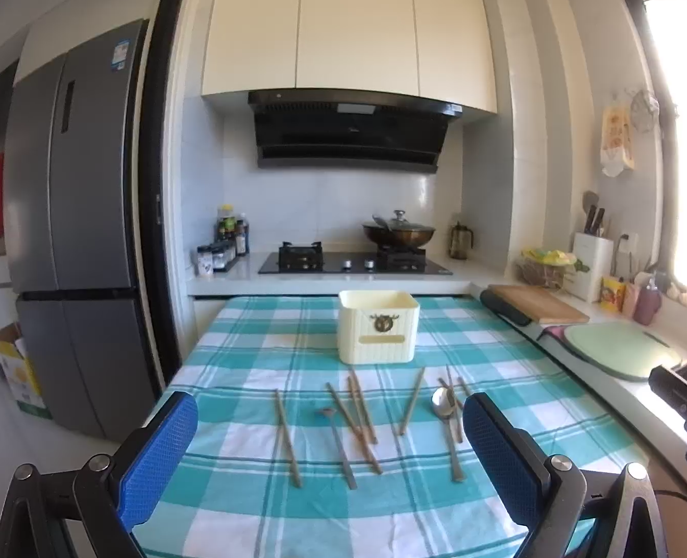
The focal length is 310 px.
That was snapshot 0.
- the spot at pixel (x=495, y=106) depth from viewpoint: 45.7 inches.
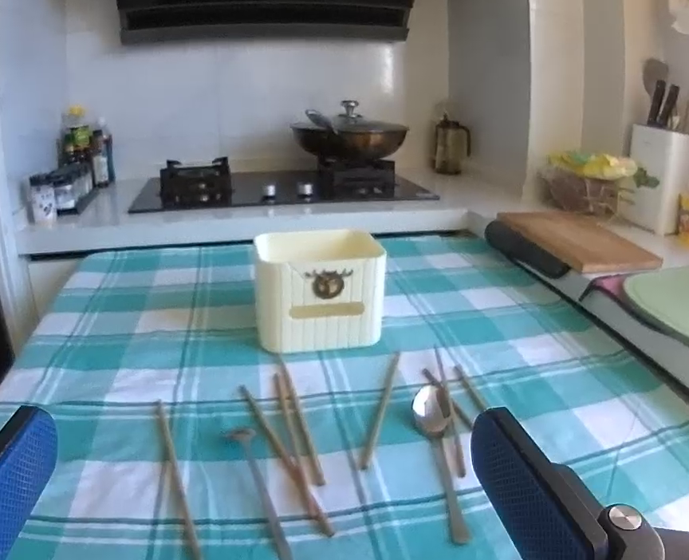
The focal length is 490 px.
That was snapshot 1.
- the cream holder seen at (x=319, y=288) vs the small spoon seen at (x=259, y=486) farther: The cream holder.
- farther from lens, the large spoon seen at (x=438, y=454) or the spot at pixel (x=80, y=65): The spot at pixel (x=80, y=65).
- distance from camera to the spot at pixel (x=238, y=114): 58.1 inches.
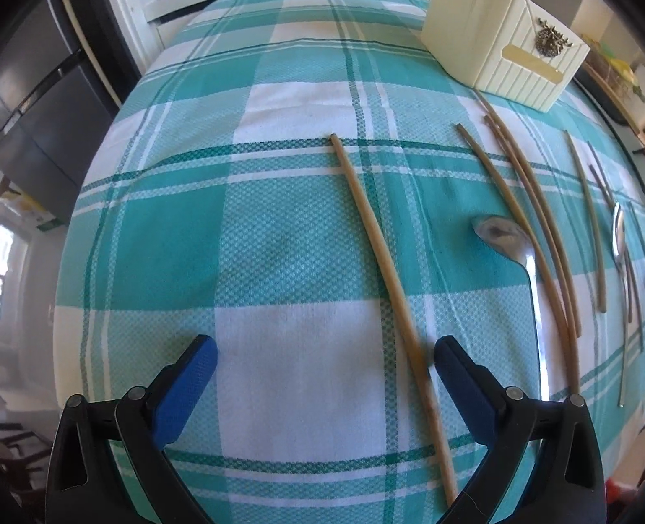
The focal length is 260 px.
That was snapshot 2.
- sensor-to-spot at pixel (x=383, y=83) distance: 6.8 inches.
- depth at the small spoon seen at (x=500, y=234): 4.7 inches.
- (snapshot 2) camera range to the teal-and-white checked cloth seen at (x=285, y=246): 4.9 inches.
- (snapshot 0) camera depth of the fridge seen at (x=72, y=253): 34.4 inches.
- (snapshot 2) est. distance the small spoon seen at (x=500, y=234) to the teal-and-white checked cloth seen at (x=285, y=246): 4.6 inches.
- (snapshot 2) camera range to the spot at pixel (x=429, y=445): 3.7 inches.
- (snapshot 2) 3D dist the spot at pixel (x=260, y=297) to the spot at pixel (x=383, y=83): 7.4 inches.
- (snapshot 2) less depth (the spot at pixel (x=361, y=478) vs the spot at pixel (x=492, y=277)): The spot at pixel (x=361, y=478).
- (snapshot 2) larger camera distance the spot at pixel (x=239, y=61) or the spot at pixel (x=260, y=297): The spot at pixel (x=239, y=61).
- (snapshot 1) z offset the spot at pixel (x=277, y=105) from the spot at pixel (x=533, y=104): 12.4 inches.
